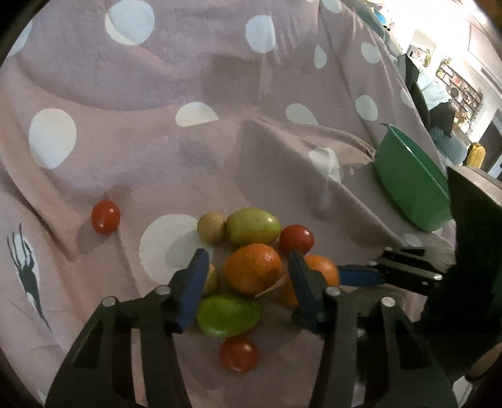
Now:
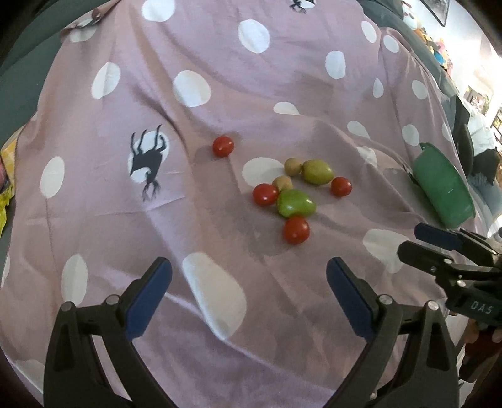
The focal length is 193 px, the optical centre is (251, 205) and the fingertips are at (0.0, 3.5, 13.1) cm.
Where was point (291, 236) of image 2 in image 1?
[232, 369]
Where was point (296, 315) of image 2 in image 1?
out of view
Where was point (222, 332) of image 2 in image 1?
out of view
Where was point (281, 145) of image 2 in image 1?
[193, 183]
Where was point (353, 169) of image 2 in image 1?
[309, 195]
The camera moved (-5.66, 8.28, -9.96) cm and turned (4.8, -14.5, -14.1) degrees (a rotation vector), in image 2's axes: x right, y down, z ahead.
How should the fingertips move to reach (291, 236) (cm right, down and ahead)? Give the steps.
Same point in image 1: (232, 369)
Lens distortion: too large to triangulate
Depth ≈ 18.9 cm
Right of the camera ≈ 4.0 cm
Down from the camera ≈ 3.2 cm
Offset = (right, down, depth) − fingertips = (4.0, 3.2, 18.9) − (0.0, 3.5, 13.1) = (4.0, -0.3, 5.8) cm
If I closed now, would that point be between the fingertips? no
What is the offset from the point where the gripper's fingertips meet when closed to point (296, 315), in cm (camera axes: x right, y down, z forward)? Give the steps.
Same point in image 1: out of view, so can't triangulate
Depth ≈ 12.7 cm
Right of the camera ≈ 3.5 cm
Down from the camera ≈ 8.4 cm
Offset = (right, down, depth) − fingertips = (3.5, 8.4, 12.7) − (0.0, 3.5, 13.1) = (3.5, 4.9, -0.4) cm
If I closed now, would that point be between the fingertips? no
